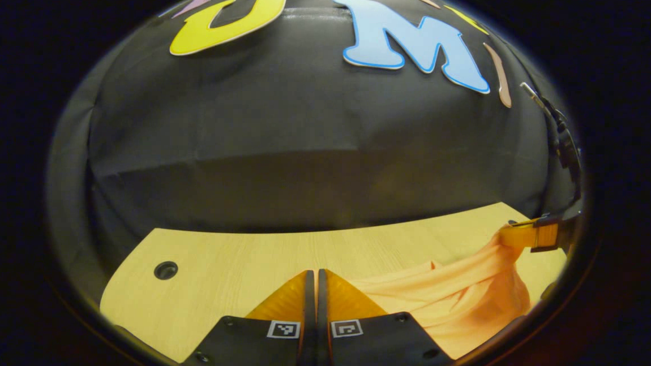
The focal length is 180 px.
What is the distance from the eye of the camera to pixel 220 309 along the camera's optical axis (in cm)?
15.4

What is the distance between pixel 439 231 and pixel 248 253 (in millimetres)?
396

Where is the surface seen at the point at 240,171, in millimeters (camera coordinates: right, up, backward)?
(-149, 25, -295)

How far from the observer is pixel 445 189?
368 millimetres

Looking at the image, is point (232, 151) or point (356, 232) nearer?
point (232, 151)

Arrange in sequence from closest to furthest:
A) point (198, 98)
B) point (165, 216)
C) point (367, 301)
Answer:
point (367, 301) < point (198, 98) < point (165, 216)

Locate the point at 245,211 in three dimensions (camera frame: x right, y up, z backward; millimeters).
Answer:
(-155, -62, -325)

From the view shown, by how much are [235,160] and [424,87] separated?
15.76 inches

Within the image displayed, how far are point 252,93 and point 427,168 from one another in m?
0.376

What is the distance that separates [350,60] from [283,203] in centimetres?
32.5

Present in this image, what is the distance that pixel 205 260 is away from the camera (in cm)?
24.3

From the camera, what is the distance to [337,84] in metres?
0.266

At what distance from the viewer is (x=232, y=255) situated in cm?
26.7

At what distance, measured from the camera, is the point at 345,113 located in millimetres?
284

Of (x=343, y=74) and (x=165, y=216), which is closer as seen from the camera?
(x=343, y=74)

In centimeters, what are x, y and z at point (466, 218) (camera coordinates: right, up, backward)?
(38.2, -10.1, -36.8)

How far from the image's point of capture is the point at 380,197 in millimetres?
349

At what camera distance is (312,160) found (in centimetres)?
30.4

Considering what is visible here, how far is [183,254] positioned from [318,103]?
0.405 meters

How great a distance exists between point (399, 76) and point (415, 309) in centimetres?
43.0

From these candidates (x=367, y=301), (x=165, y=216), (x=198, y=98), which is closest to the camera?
(x=367, y=301)

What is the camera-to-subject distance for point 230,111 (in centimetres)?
26.1
